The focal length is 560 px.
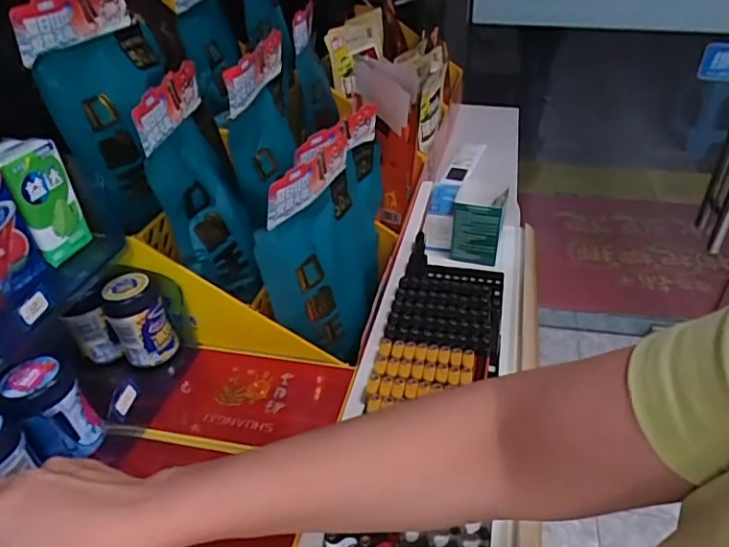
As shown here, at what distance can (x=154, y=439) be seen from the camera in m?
0.491

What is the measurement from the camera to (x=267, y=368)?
54.8 cm

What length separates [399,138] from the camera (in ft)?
2.533

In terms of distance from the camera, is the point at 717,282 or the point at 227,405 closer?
the point at 227,405

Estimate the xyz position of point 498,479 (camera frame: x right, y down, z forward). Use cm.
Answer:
(7.6, 11.6, 31.2)

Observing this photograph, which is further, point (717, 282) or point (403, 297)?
point (717, 282)

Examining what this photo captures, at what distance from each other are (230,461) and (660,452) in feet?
0.781

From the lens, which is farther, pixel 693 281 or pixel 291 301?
pixel 693 281

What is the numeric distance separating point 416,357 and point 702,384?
31.9 cm

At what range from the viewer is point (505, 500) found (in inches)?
12.47

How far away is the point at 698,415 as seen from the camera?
0.738ft

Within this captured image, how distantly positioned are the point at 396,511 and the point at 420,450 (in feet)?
0.142

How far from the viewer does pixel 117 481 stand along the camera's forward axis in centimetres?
34.9

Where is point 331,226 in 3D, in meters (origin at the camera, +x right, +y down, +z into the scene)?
(-0.033, -0.048, 0.576)

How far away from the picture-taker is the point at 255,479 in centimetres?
33.1

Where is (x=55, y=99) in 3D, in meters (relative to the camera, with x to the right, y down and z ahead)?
(-0.261, -0.147, 0.490)

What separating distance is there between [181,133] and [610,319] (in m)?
1.764

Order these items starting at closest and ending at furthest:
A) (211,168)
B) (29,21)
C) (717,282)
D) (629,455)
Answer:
(629,455), (29,21), (211,168), (717,282)

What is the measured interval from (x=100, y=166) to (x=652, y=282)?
87.10 inches

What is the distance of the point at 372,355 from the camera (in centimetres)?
56.1

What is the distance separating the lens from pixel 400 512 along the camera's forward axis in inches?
12.95

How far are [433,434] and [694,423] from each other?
13.8cm

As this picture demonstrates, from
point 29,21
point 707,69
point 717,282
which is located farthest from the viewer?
point 717,282
